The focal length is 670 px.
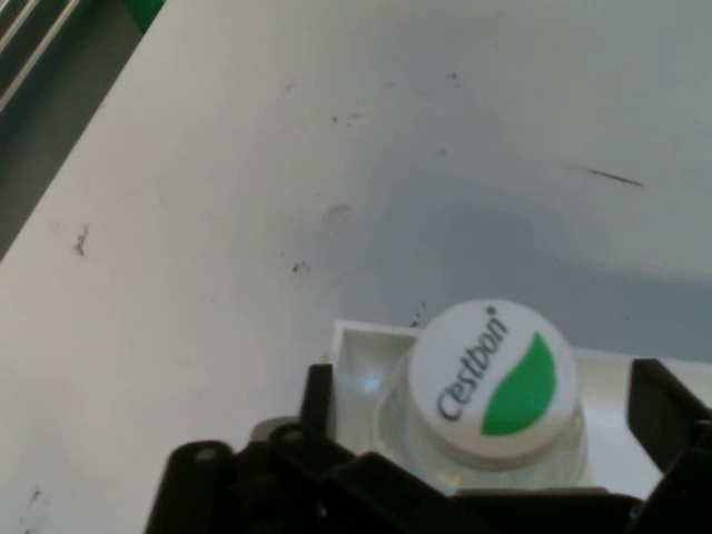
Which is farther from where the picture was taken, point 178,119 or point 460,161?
point 178,119

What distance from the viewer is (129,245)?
14.70 inches

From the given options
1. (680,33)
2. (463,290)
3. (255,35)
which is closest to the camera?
(463,290)

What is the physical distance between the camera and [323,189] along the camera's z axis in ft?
1.217

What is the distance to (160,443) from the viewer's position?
0.327 metres

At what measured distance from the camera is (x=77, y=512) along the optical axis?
32.0cm

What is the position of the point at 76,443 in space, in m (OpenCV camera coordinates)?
(-0.138, 0.087, 0.333)

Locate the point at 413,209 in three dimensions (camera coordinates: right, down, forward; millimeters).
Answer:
(30, -30, 359)

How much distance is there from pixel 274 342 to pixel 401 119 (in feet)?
0.476

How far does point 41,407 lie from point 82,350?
3.4cm

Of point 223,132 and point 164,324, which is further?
point 223,132

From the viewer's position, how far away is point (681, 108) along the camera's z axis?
0.360m

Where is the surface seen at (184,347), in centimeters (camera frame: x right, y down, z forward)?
(-8.8, 4.2, 34.5)

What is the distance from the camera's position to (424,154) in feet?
1.217

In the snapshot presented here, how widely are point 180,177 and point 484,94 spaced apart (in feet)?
0.587

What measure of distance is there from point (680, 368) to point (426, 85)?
0.216 meters

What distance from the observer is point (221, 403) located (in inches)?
13.02

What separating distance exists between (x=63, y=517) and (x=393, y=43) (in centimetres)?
31.0

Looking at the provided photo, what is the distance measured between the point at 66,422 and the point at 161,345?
0.059 m

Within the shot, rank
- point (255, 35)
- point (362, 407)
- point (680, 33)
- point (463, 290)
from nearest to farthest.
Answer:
point (362, 407)
point (463, 290)
point (680, 33)
point (255, 35)

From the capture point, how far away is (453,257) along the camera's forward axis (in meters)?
0.345

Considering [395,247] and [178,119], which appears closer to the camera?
[395,247]

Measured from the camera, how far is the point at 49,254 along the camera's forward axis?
0.378m
